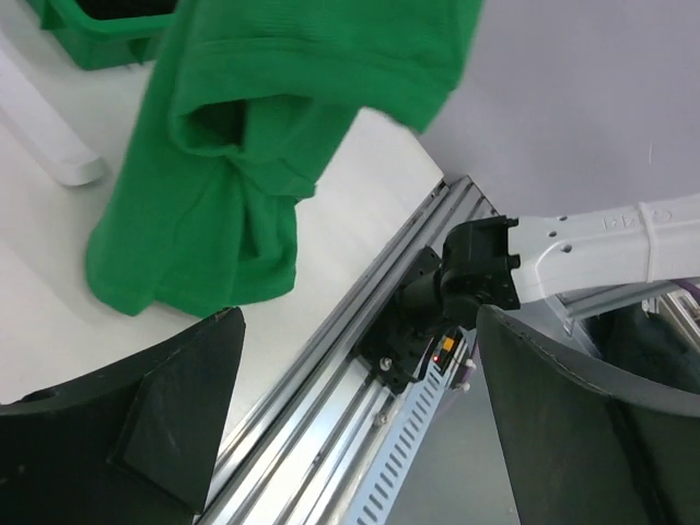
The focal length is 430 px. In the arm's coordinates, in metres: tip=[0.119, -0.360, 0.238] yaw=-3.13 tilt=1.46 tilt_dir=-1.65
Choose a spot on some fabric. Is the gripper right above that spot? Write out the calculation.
Fabric: pixel (260, 84)
Spot straight below the gripper: (171, 421)
Offset right in the image ≈ -0.047 m (as if seen from straight overhead; perspective puts the point's pixel right of the landing spot)
Offset up in the image ≈ 0.099 m
Image right, in the arm's axes = (cos(yaw), sin(yaw)) = (cos(-3.13), sin(-3.13)) = (-1.000, -0.012)
Image up, in the arm's axes = (-sin(yaw), cos(yaw)) = (0.012, -1.000)
Move = offset right × image right + offset up × image up = -0.047 × (-1.000, -0.012) + 0.099 × (0.012, -1.000) = (0.048, -0.098) m
Target = tip + move = (0.119, -0.360) + (0.048, -0.098) = (0.167, -0.458) m
Length of the move = √(0.048² + (-0.098)²) = 0.109 m
Lined up (within 0.02 m)? 0.109 ≥ 0.02, so no
